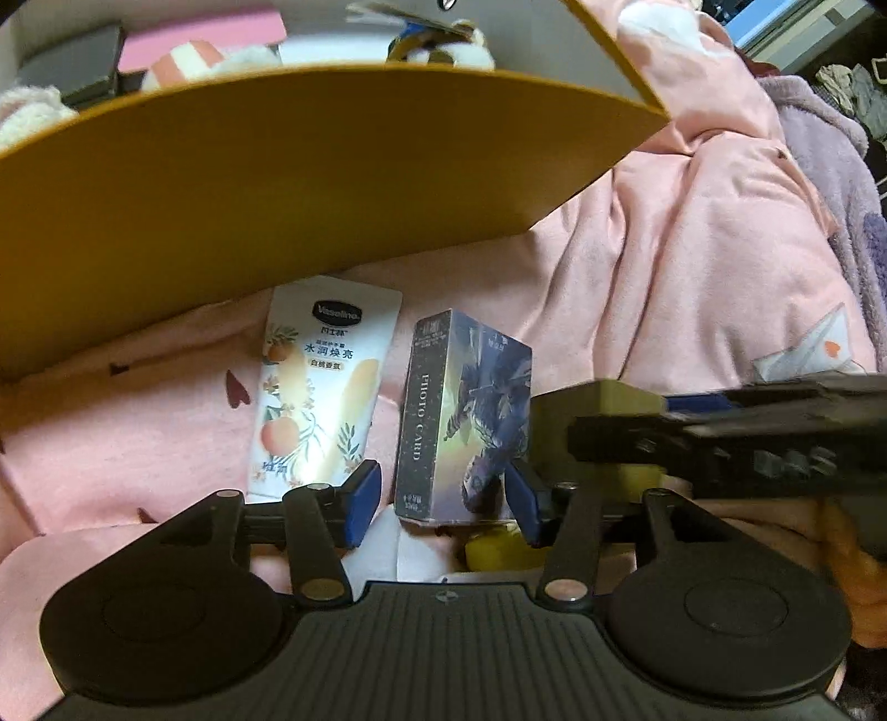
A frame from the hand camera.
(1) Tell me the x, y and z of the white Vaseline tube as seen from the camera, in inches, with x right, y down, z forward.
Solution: -1.9, 0.3, 6.0
